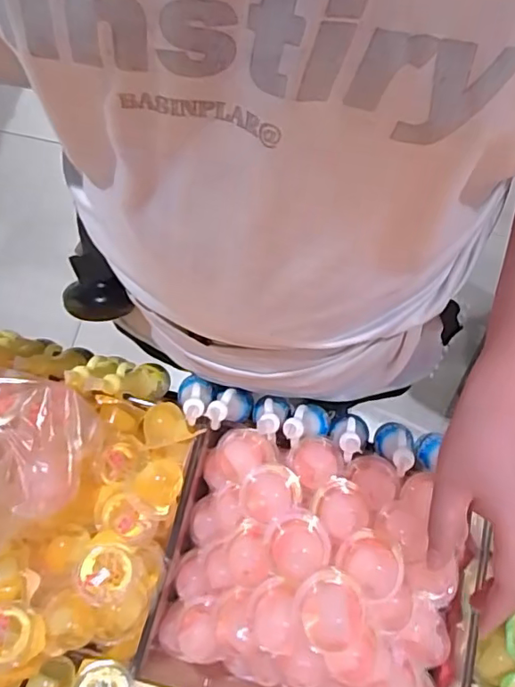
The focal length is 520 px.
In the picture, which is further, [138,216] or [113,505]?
[113,505]

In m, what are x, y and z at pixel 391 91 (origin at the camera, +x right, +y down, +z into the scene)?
(0.052, -0.097, 0.193)

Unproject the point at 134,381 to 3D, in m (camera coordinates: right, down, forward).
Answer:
(-0.137, 0.042, 0.600)

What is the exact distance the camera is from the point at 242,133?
0.231m

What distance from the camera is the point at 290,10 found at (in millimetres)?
176

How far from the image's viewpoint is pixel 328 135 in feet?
0.711

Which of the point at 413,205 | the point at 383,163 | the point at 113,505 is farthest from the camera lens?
the point at 113,505

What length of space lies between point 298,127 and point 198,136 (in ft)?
0.176

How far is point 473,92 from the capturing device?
0.186 meters

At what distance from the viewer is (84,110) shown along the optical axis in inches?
9.68

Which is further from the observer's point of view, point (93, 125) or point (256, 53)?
point (93, 125)

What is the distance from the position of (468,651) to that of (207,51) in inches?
21.66

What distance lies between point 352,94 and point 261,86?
0.037 meters

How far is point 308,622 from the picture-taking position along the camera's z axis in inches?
15.84

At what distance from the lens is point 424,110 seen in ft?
0.645

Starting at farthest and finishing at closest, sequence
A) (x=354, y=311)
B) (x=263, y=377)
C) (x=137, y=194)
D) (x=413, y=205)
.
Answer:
(x=263, y=377)
(x=354, y=311)
(x=137, y=194)
(x=413, y=205)

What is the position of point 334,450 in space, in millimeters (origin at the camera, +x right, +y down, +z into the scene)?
(79, 108, 539)

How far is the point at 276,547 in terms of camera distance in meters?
0.453

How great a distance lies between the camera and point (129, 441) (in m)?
0.554

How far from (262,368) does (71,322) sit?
129.0cm

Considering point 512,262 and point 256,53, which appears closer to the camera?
point 256,53

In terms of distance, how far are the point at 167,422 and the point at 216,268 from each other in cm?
26.1

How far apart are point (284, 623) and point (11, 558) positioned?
25.2cm
